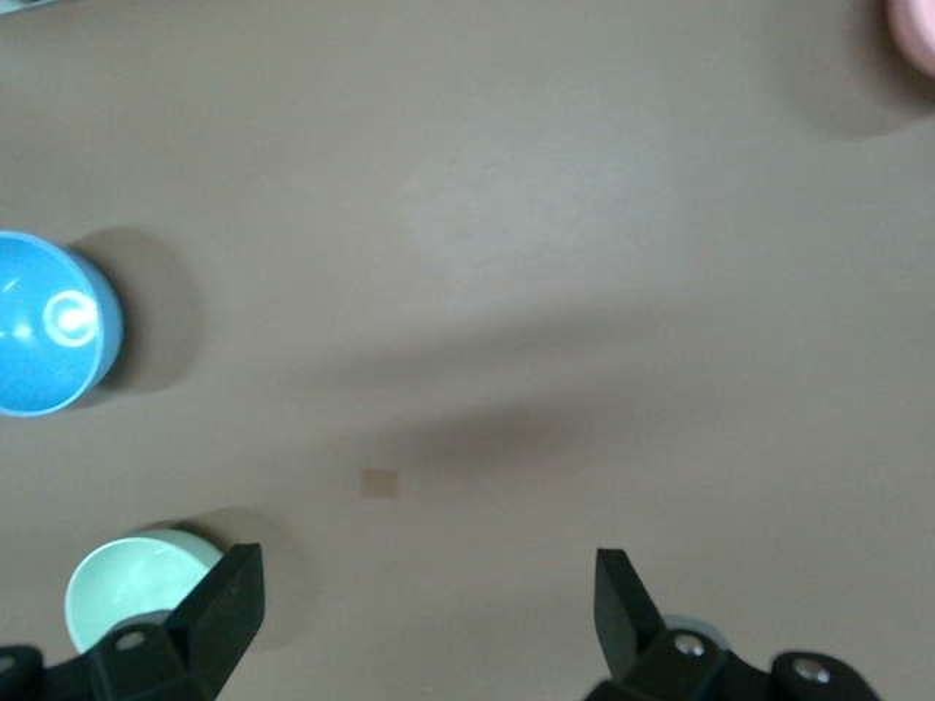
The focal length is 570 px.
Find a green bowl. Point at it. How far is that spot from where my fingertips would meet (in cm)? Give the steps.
Where the fingertips would meet: at (434, 558), depth ≈ 16.4 cm
Green bowl: at (135, 587), depth ≈ 48.7 cm
Forward = object depth - fingertip depth = 48.7 - 16.4 = 32.3 cm
Right of the fingertips ≈ -28.2 cm
Down from the fingertips ≈ 14.5 cm
Total distance = √(forward² + right² + down²) = √(32.3² + (-28.2)² + 14.5²) = 45.3 cm
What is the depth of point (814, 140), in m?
0.40
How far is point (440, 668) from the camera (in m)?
0.49
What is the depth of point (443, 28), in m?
0.41
